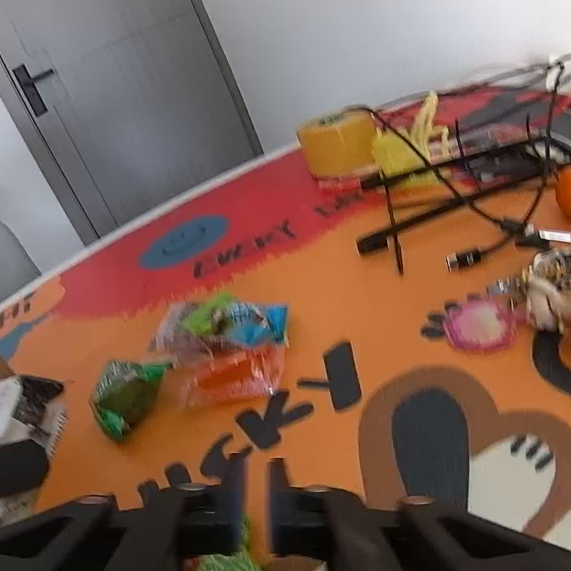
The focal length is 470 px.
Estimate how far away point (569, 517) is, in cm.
14.7
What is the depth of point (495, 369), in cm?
21.3
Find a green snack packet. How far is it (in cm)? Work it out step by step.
Position in the image: (124, 394)
Endpoints: (107, 435), (137, 363)
Apparent size = √((137 - 107)² + (435 - 363)²) = 78 px
Actual size ≈ 4.5 cm
Distance from the camera = focal length × actual size / apparent size = 470 × 4.5 / 78 = 27.1 cm
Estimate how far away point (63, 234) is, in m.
1.831
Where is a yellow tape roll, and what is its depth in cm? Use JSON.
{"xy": [335, 141], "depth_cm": 41.3}
